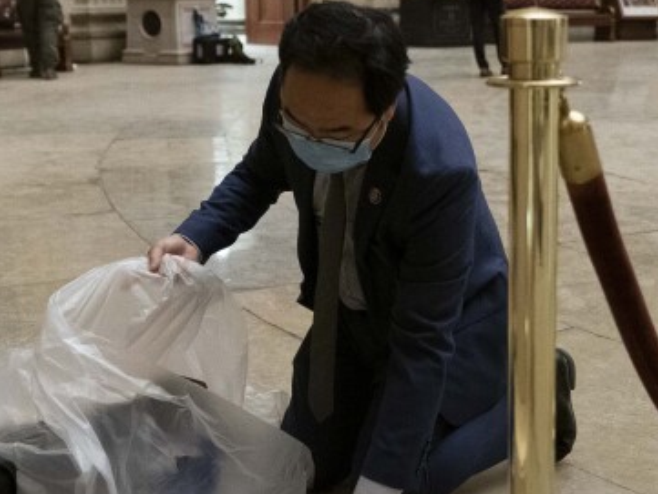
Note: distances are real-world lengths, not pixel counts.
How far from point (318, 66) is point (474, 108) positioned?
8079 millimetres

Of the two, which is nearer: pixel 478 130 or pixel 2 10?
pixel 478 130

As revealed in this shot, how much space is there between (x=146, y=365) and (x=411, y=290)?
23.3 inches

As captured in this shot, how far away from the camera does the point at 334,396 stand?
8.82ft

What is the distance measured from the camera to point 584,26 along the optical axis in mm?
19680

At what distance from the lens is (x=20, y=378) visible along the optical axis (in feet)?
8.26

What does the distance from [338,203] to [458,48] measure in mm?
15570

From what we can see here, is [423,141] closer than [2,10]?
Yes

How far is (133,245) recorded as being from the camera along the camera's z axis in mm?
5185

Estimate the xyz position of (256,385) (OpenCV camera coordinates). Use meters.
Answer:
(-0.20, 0.38, 3.48)

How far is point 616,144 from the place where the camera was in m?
8.13

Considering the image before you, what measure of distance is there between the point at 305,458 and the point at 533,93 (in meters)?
1.27

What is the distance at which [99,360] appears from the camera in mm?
2505

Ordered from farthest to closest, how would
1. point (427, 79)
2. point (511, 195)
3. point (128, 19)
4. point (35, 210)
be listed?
point (128, 19) → point (427, 79) → point (35, 210) → point (511, 195)

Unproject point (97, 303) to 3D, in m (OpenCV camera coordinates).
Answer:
(-0.45, 0.11, 2.57)

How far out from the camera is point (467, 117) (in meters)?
9.45

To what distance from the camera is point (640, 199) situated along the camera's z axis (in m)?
6.21

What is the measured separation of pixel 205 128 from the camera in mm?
9048

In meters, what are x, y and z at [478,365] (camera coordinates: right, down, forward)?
(0.31, 0.25, 2.61)

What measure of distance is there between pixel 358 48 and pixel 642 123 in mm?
7571

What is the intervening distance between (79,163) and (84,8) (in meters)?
8.83

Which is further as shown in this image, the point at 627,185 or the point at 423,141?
the point at 627,185

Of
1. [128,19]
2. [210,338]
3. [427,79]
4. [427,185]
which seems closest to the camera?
[427,185]
